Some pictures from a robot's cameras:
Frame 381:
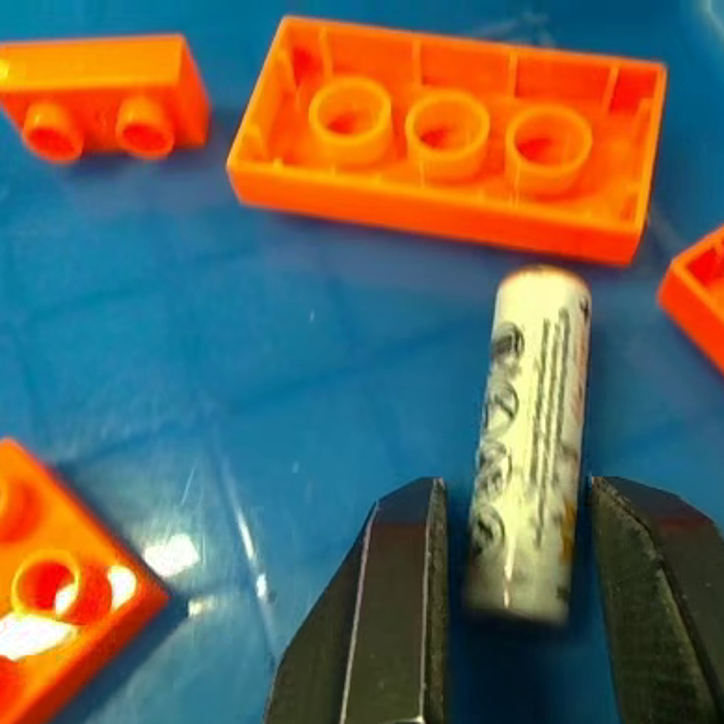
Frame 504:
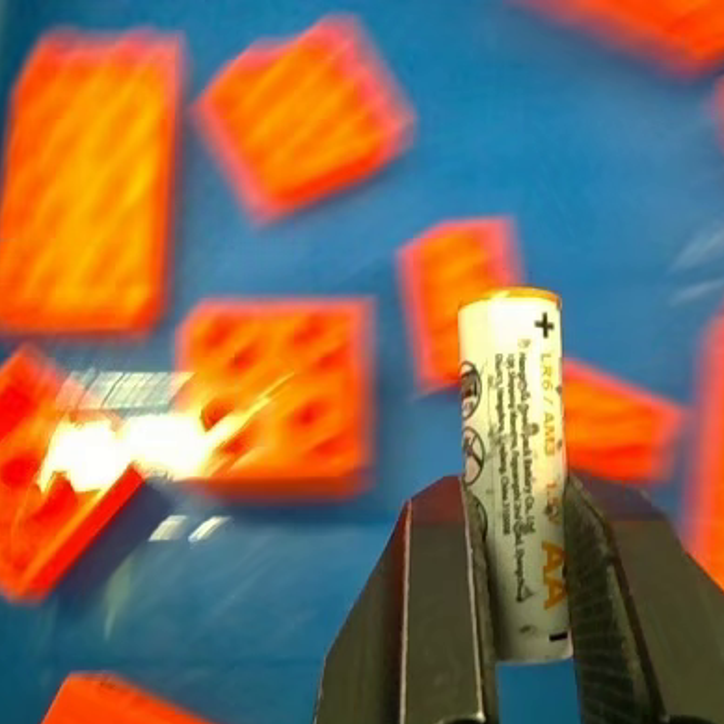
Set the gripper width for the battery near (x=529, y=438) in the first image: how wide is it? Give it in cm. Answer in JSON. {"answer_cm": 1.5}
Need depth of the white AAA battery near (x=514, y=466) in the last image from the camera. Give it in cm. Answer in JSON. {"answer_cm": 9.3}
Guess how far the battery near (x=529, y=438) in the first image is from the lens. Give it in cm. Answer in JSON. {"answer_cm": 10.0}
